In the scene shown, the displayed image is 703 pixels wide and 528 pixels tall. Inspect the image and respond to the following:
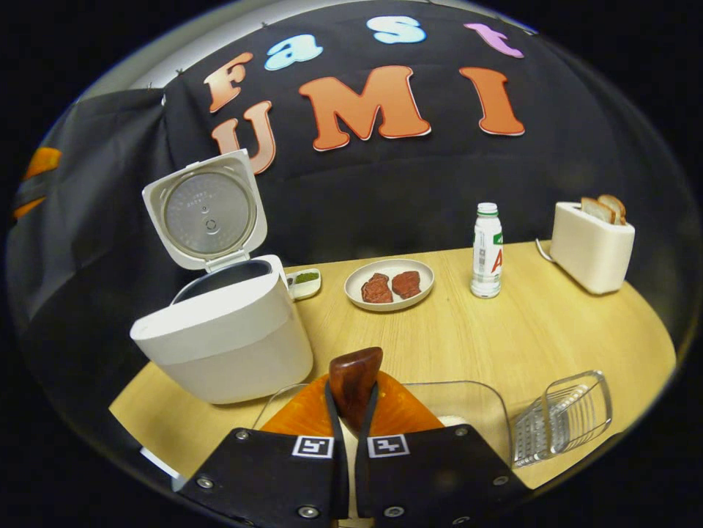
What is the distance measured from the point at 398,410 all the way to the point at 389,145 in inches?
28.83

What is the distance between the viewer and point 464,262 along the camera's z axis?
56.6 cm

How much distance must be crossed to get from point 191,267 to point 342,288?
368 millimetres

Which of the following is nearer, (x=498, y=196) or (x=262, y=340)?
(x=262, y=340)

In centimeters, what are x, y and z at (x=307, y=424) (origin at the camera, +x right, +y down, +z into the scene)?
(-1.8, 7.5, 7.5)

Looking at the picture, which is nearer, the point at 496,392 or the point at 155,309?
the point at 496,392

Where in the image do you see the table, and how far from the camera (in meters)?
(537, 330), 0.283 meters

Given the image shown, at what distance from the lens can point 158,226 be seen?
0.336m

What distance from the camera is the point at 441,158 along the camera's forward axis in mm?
617

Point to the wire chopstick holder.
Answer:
[563, 418]

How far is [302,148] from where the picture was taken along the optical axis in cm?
67.5

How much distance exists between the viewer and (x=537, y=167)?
538 millimetres

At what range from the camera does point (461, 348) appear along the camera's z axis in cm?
31.2

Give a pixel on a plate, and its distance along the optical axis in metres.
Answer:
[389,297], 0.489 metres

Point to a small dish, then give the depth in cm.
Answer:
(303, 282), 65.6 cm

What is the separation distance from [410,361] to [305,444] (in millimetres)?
296

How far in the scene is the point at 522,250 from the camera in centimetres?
54.7

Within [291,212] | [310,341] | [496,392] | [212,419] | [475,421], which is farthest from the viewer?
[291,212]

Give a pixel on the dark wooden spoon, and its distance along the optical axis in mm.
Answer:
[356, 374], 102 mm

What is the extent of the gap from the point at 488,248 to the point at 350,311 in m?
0.311

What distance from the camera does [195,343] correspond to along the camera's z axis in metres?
0.205

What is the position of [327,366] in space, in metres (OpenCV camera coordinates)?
(-0.038, 0.187, 0.348)

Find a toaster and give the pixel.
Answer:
[592,246]
